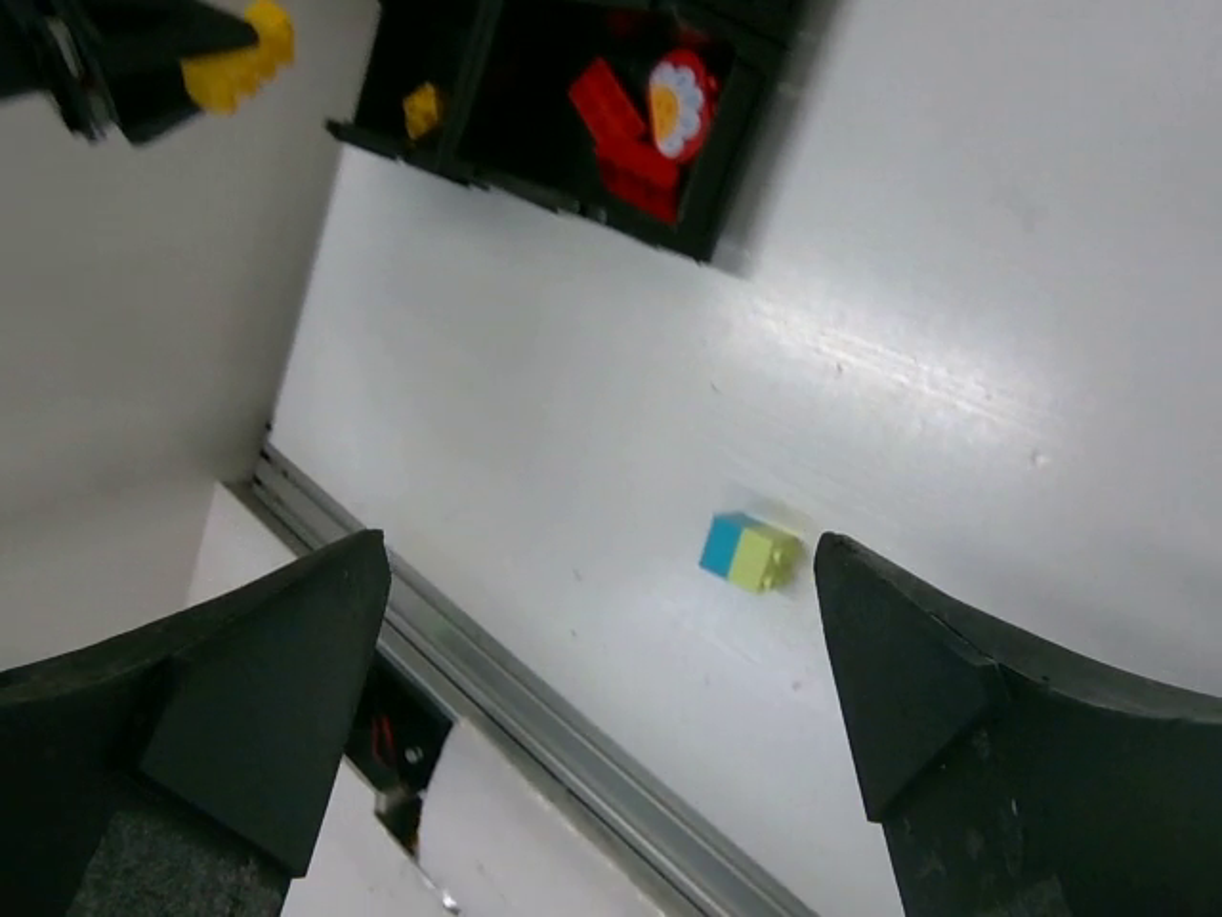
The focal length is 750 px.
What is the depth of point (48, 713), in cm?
6.4
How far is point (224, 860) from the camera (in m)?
0.091
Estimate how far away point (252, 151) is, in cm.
65.6
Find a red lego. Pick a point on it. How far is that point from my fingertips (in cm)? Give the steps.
Where the fingertips would meet: pixel (597, 549), depth ≈ 14.9 cm
Red lego: pixel (600, 100), depth ≈ 47.4 cm
Ahead = object depth − fingertip depth = 47.4 − 14.9 = 32.5 cm
Right of the fingertips ≈ -1.1 cm
Down from the fingertips ≈ -24.3 cm
Total distance = √(ahead² + right² + down²) = √(32.5² + (-1.1)² + (-24.3)²) = 40.6 cm
